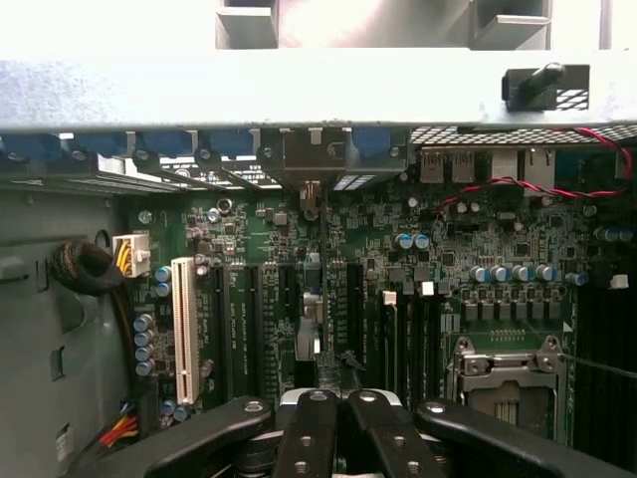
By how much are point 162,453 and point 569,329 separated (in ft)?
0.822

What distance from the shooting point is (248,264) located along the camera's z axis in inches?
9.38

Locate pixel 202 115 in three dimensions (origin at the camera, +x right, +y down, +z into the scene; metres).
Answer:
(-0.025, -0.028, 0.086)

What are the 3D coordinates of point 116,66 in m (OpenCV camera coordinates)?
(-0.043, -0.038, 0.084)

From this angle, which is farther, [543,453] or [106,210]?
[106,210]

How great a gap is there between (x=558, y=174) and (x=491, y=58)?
7.07 inches

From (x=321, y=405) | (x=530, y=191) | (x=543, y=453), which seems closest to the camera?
(x=543, y=453)

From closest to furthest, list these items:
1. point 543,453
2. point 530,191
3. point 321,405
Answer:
1. point 543,453
2. point 321,405
3. point 530,191

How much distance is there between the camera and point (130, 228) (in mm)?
237

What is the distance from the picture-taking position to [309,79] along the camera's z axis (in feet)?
0.278

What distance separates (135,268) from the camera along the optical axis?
21.7cm

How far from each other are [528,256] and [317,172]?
0.567 ft

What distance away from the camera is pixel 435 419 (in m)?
0.096

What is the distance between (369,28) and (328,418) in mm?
236

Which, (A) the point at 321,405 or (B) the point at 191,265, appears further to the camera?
(B) the point at 191,265

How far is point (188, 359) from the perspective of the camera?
0.230m

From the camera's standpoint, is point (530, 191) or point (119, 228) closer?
point (530, 191)

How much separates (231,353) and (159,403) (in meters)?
0.053

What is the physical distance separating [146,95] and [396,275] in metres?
0.181

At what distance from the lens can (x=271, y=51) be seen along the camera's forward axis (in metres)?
0.084

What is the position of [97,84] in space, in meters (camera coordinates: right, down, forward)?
(-0.048, -0.035, 0.084)

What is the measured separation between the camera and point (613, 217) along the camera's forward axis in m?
0.239

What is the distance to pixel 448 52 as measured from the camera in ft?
0.279
